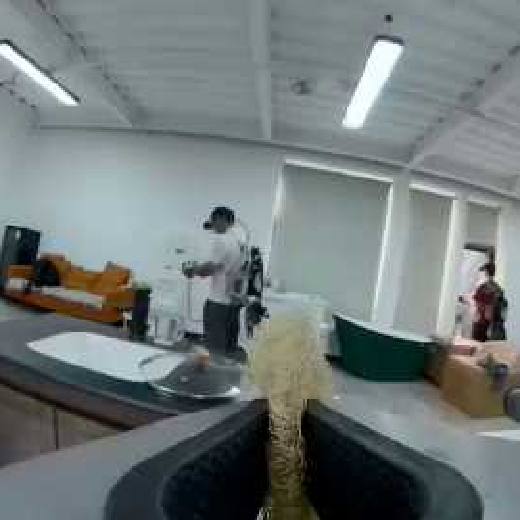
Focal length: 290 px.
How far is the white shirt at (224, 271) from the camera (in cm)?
230.4
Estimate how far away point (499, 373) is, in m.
2.257
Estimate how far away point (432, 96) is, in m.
2.414
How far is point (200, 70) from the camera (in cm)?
250.4
